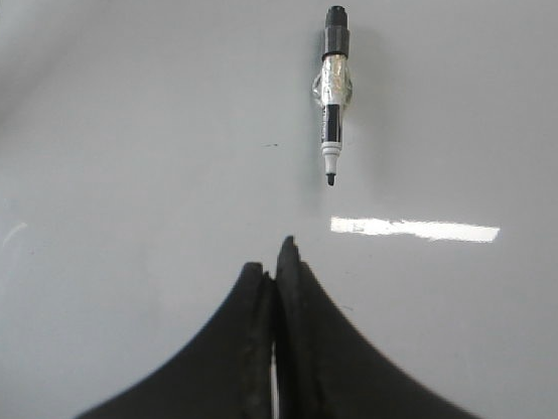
[INFO] black-and-white marker position in the image: (335, 94)
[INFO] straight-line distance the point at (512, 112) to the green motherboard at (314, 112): green motherboard not visible
[INFO] estimated depth of the point at (322, 327): 9.0 cm
